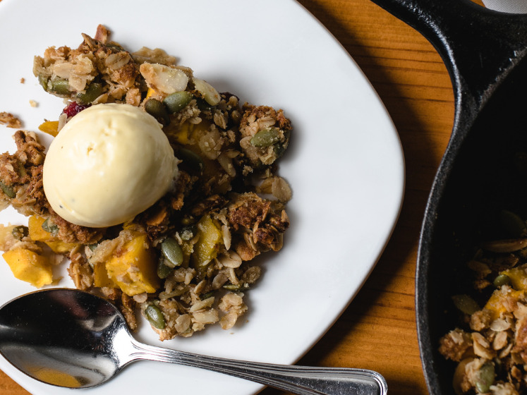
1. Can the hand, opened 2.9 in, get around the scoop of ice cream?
yes
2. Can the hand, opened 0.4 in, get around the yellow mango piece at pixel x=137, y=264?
no
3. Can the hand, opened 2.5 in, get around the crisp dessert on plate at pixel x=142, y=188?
no
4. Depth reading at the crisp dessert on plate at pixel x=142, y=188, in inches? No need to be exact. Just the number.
12
